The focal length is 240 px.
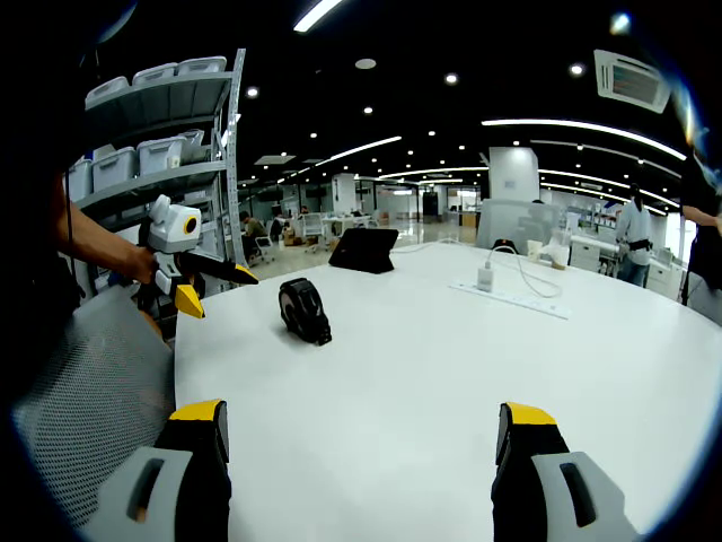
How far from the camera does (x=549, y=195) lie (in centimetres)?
442.8

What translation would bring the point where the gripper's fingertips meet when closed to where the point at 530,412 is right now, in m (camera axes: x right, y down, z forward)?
(0.072, -0.005, -0.048)

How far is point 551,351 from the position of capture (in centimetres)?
26.3

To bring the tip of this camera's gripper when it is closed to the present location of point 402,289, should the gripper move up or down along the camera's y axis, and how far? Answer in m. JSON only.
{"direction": "up", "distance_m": 0.059}

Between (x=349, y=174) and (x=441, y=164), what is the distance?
2.177 meters

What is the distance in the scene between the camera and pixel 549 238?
89.1cm

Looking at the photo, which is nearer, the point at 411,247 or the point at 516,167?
the point at 411,247

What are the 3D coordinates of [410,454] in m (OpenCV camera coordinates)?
(0.039, 0.140, 0.163)

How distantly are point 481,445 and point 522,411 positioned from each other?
11.6cm

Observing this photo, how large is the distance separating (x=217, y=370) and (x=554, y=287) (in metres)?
0.769

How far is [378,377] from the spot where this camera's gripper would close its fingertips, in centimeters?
14.7

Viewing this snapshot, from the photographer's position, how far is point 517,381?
0.742ft

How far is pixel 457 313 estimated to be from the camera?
0.410m

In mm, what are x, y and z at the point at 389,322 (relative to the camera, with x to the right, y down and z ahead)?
(43, 57, 398)

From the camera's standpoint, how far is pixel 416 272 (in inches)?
26.39

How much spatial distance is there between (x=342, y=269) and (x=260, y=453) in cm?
61.7

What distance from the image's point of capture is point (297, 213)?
5.167 meters

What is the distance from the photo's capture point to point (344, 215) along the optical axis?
4912 millimetres

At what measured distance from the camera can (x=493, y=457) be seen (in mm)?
142

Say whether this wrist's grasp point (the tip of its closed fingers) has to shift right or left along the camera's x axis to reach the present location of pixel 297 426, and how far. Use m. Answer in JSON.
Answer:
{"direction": "left", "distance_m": 0.068}

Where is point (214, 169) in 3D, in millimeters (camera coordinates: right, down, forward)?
(-666, -529, 819)

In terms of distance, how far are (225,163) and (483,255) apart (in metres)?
1.192

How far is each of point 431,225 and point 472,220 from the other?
119.4 centimetres

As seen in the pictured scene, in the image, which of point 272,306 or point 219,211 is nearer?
point 272,306

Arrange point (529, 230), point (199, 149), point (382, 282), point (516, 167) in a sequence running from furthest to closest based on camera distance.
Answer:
point (516, 167), point (199, 149), point (529, 230), point (382, 282)

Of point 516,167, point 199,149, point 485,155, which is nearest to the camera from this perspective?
point 199,149
